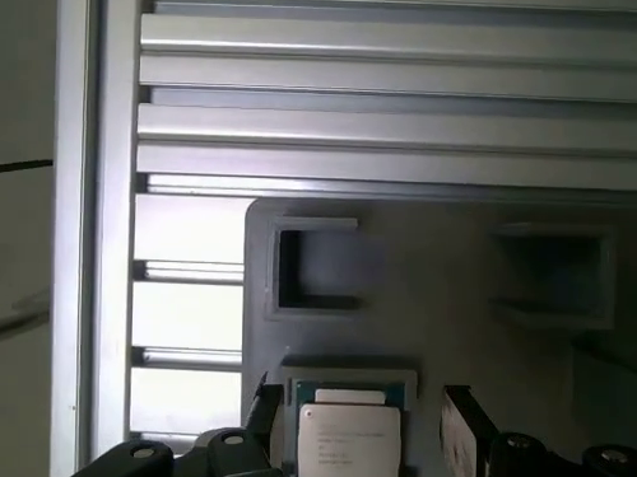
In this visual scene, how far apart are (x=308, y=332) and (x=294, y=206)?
0.181ft

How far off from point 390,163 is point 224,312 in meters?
0.10

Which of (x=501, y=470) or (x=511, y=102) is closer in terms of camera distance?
(x=501, y=470)

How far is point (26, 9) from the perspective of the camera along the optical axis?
3.497ft

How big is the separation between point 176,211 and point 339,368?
0.10 meters

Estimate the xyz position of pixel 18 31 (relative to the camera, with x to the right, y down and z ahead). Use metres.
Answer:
(-0.632, -0.438, 1.068)

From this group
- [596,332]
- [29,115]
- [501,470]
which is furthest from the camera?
[29,115]

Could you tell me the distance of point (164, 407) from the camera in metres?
0.23

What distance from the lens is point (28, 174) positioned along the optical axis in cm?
107.2

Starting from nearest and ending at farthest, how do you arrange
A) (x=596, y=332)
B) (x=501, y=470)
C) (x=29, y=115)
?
(x=501, y=470) → (x=596, y=332) → (x=29, y=115)

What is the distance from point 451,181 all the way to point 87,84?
0.554 ft

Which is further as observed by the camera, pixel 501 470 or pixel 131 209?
pixel 131 209

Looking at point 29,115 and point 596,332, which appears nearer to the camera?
point 596,332

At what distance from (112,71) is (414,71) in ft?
0.44

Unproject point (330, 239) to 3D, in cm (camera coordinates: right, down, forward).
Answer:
(0.5, 0.1, 22.0)

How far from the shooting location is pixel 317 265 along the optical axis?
22.0cm

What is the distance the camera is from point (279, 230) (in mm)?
182

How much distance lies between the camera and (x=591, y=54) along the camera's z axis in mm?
221

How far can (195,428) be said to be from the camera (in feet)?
0.75

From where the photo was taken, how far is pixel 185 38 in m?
0.23

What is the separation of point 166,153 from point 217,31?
0.06 metres

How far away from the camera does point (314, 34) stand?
225 millimetres

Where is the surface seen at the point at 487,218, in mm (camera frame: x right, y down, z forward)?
(73, -9, 217)
